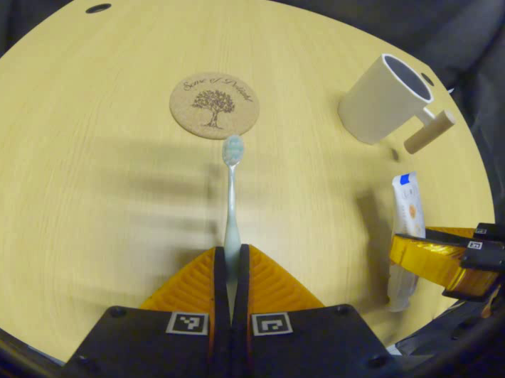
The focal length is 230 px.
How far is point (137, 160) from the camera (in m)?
0.19
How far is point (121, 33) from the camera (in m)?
0.30
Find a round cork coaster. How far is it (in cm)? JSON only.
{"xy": [214, 106], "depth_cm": 24.7}
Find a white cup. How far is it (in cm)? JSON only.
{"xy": [388, 97], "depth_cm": 21.2}
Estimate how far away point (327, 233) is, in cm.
19.8
